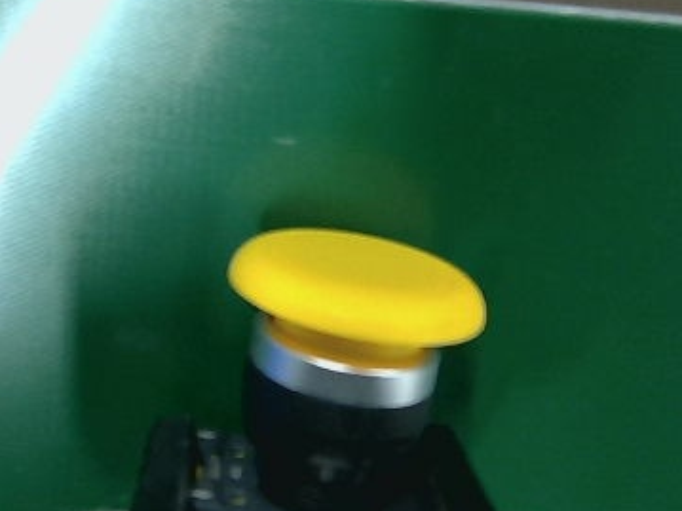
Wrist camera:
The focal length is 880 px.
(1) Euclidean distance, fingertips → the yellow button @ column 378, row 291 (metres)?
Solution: 0.044 metres
